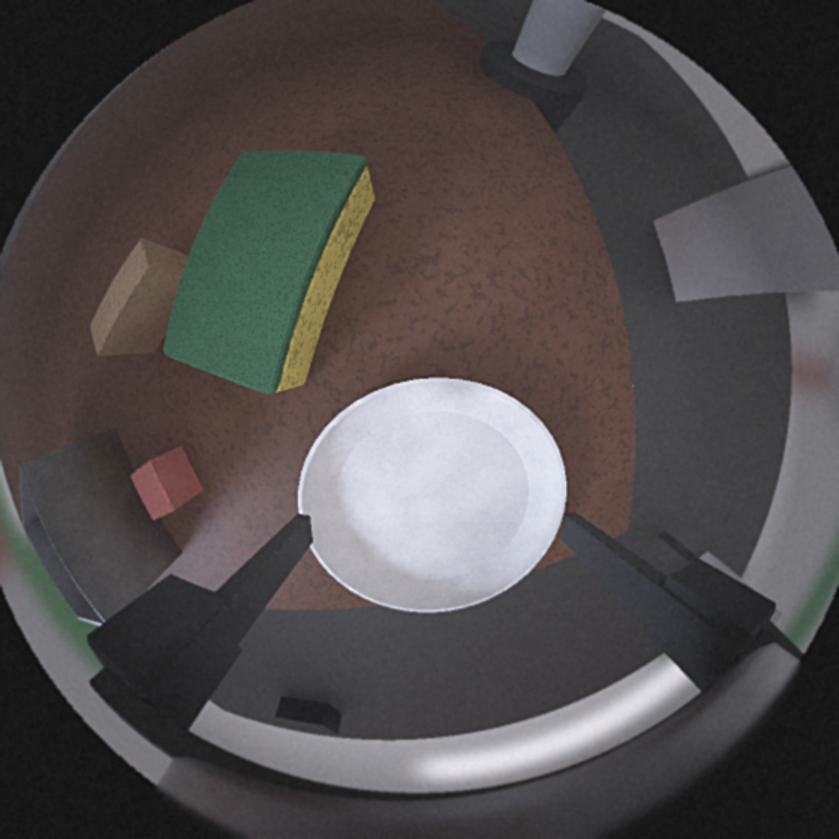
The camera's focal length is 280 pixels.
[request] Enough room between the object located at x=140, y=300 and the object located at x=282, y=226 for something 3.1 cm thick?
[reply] no
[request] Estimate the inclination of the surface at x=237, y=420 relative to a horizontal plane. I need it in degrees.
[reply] 0°
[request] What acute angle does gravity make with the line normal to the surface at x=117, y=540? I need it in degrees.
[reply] 90°
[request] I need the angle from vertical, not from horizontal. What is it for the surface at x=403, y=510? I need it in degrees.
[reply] 90°
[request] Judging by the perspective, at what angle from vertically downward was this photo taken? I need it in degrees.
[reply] 12°
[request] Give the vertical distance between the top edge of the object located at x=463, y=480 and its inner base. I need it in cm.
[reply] 1.4 cm
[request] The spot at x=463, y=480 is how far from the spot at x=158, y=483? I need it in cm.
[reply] 18.1 cm
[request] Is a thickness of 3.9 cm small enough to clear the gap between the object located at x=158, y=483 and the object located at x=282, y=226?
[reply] yes
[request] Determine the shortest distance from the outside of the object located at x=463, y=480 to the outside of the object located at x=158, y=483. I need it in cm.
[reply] 8.4 cm
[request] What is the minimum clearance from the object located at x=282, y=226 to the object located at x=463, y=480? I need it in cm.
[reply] 2.5 cm
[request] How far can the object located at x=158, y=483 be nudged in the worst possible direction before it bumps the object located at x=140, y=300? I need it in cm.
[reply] 6.8 cm
